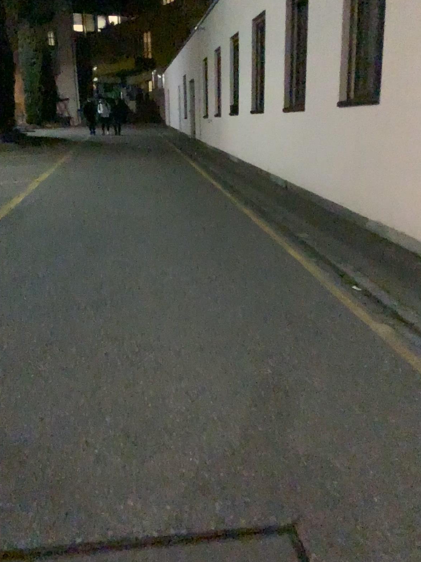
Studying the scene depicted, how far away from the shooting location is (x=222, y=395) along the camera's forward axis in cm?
284

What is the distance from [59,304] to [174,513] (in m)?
2.32

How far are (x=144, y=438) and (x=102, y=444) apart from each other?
184mm

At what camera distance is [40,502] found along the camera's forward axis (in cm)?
205

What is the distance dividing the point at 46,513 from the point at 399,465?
4.53ft

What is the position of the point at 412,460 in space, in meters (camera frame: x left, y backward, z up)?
(-0.83, -2.33, -0.73)

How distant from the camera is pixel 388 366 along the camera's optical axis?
317 centimetres

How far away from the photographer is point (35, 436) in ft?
8.07

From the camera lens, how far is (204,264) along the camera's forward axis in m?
5.00

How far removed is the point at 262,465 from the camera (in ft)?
7.51

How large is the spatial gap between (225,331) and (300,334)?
0.48 meters

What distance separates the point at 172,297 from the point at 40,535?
245cm

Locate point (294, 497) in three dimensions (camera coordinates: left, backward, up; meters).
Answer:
(-0.31, -2.10, -0.80)

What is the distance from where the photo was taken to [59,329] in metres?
3.61

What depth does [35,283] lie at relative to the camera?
4.45 m

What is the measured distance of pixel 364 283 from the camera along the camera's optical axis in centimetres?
455

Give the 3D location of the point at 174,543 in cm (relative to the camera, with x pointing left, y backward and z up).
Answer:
(12, -188, -87)

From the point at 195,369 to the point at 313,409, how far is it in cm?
72
